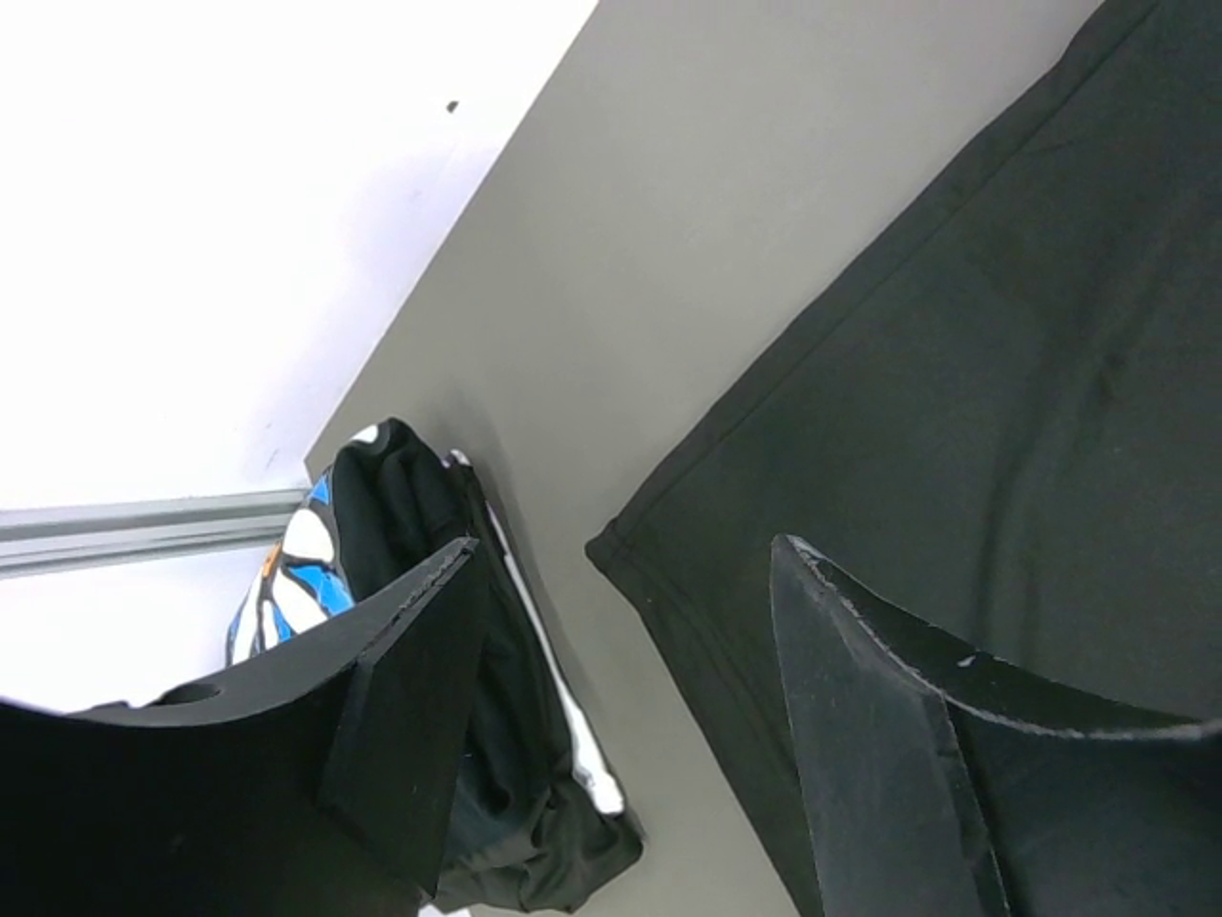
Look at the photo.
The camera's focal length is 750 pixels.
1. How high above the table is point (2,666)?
Approximately 17.3 centimetres.
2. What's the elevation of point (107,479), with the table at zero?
Approximately 11.9 centimetres.
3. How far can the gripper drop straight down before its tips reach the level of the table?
Approximately 13.5 centimetres.
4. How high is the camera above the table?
Approximately 24.6 centimetres.
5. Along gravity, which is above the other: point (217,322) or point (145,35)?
Point (145,35).
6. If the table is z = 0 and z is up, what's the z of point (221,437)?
Approximately 6.5 centimetres.
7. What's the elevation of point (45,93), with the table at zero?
Approximately 18.1 centimetres.
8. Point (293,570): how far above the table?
Approximately 8.3 centimetres.
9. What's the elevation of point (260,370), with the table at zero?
Approximately 6.1 centimetres.
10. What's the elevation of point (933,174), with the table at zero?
Approximately 0.0 centimetres.
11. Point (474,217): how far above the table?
Approximately 0.0 centimetres.
